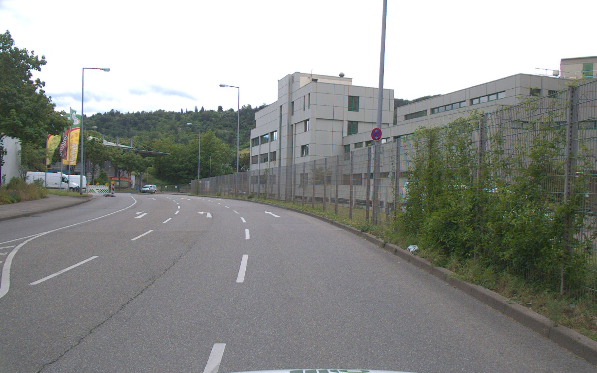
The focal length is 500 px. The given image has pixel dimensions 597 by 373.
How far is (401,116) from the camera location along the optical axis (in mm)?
67553

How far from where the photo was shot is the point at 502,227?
7718 millimetres

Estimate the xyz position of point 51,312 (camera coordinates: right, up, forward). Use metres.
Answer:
(-3.03, -1.48, 6.05)

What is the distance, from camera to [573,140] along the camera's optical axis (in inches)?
236

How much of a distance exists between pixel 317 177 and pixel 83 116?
96.4 ft

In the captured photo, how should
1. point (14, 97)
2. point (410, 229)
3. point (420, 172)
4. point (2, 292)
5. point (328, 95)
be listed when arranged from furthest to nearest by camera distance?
1. point (328, 95)
2. point (14, 97)
3. point (410, 229)
4. point (420, 172)
5. point (2, 292)

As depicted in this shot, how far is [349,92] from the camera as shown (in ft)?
243

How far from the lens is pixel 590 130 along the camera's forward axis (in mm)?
5757

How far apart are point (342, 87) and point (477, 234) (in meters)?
67.0

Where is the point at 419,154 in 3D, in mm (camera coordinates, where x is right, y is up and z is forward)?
(2741, 653, 11879)

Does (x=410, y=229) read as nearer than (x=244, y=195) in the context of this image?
Yes

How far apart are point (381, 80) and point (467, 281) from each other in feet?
32.5

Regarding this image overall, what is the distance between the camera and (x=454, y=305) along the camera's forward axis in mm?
6485

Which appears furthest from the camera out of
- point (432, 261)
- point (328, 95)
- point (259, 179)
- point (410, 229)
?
point (328, 95)

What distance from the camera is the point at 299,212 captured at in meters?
27.2

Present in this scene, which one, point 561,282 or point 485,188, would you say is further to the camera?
point 485,188

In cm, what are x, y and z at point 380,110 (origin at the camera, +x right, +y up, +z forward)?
(1167, 1056, 7571)

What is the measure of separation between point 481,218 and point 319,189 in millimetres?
17132

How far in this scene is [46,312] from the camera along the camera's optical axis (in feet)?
19.7

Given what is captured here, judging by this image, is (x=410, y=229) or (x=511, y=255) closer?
(x=511, y=255)

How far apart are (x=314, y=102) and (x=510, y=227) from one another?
217 feet

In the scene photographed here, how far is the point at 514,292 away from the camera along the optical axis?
21.6ft

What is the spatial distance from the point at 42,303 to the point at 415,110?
61500 millimetres
